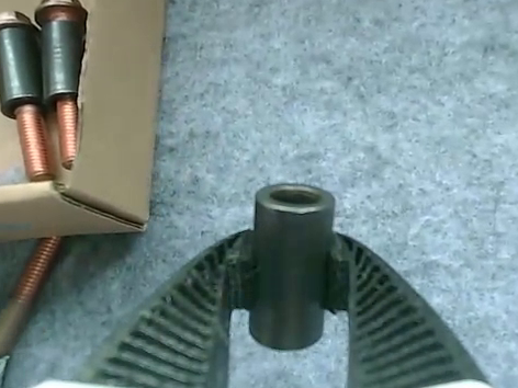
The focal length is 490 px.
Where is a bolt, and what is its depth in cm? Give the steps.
Position in the image: (10, 35)
Edges: (9, 12), (24, 164)
Apparent size = √((24 - 9)² + (164 - 12)²) = 153 px
True size ≈ 6.4 cm
Depth = focal length · true size / apparent size = 490 · 6.4 / 153 = 20.5 cm
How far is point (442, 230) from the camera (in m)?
0.17
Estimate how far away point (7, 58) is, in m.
0.20
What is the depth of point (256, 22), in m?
0.20
